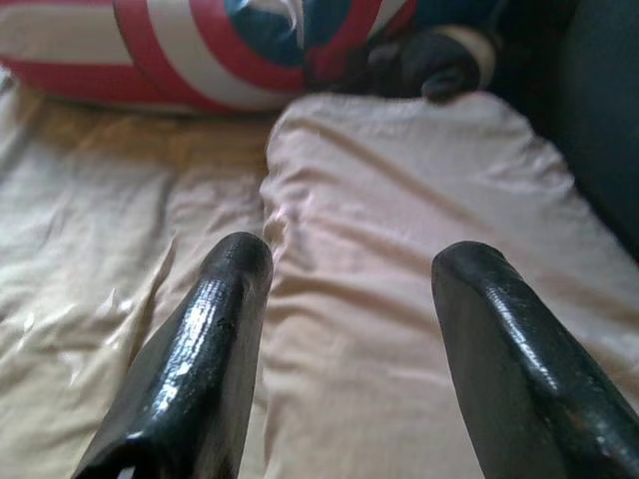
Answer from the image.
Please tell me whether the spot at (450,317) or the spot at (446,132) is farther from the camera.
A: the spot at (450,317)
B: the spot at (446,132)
B: the spot at (446,132)
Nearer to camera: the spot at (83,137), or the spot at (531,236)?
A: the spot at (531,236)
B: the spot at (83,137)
A: the spot at (531,236)
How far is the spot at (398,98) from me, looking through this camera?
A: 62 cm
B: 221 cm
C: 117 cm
A: 62 cm
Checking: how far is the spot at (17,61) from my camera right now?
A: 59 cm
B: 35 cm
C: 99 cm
A: 59 cm
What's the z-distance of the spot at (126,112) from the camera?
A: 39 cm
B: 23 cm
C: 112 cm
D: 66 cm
D: 66 cm
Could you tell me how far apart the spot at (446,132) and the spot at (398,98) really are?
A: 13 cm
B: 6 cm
A: 13 cm
